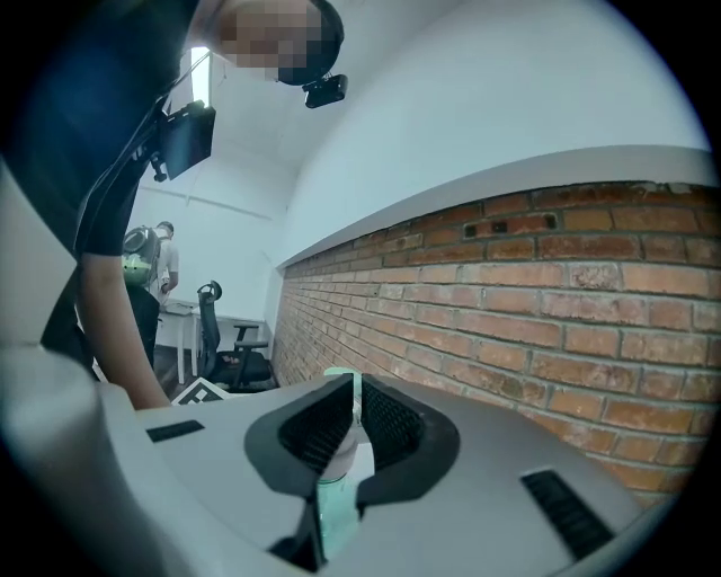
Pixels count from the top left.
Prompt: The spot at (362, 212) — depth?
Response: 55.0cm

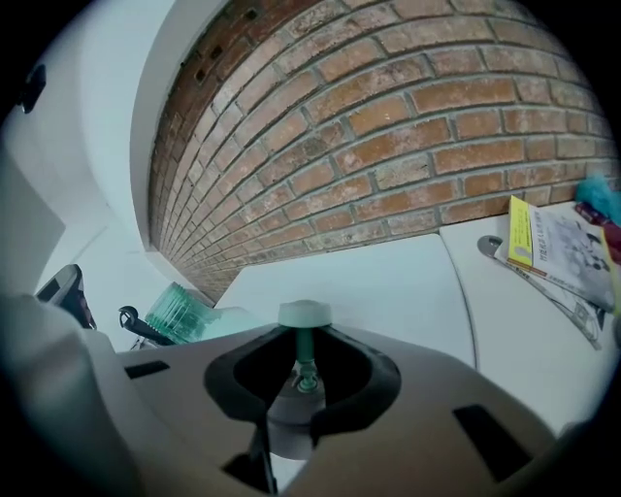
Prompt: The spot at (329, 121) — depth?
Response: 21.6cm

